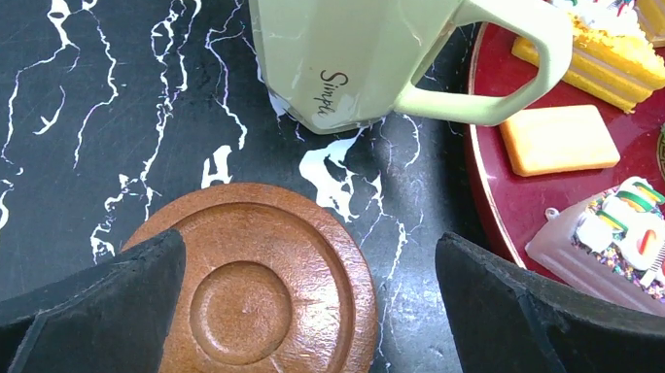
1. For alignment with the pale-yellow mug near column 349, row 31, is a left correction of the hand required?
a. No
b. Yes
a
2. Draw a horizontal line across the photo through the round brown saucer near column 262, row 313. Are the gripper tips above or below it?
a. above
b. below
a
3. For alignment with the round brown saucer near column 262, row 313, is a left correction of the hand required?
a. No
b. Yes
b
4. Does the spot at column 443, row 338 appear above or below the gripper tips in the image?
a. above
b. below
b
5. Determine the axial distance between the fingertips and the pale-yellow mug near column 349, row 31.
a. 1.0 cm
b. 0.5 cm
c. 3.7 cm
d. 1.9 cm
c
